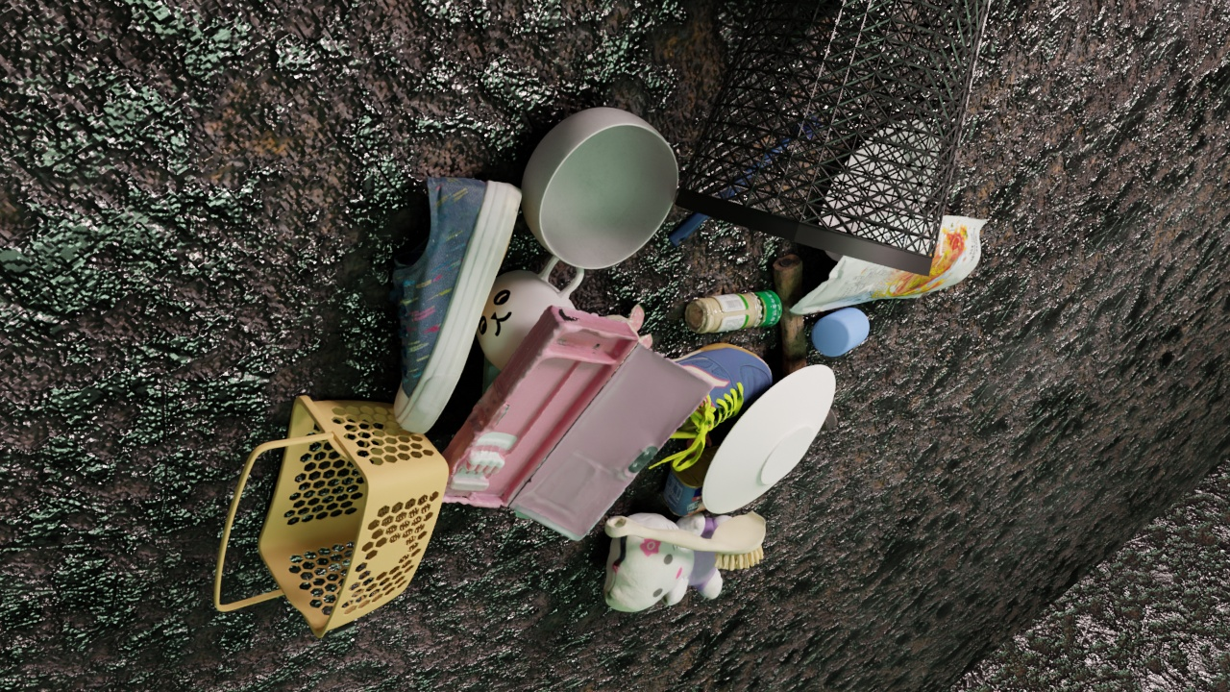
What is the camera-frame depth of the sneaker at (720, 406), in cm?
98.3
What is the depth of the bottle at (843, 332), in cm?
106.5
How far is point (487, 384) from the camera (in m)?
0.850
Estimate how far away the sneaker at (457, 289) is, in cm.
72.7
